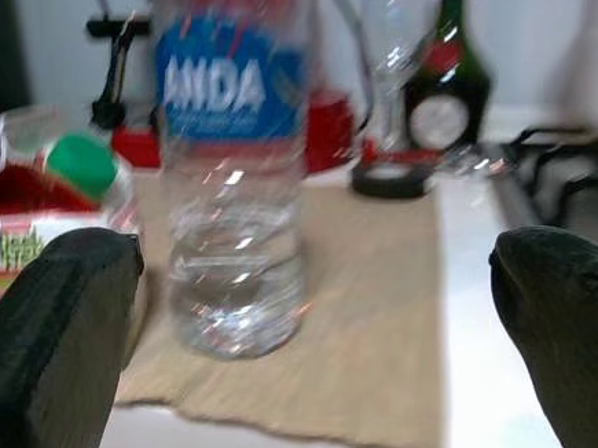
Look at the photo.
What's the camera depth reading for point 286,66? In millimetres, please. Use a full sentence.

From the viewpoint of this photo, point 286,66 is 215 mm away.

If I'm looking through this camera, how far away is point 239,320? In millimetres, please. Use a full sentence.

The picture puts point 239,320 at a depth of 249 mm.

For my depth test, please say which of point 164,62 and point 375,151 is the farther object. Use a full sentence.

Looking at point 164,62 and point 375,151, the one further back is point 375,151.

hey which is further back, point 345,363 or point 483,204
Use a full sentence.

In this photo, of point 345,363 and point 483,204, the more distant one is point 483,204.

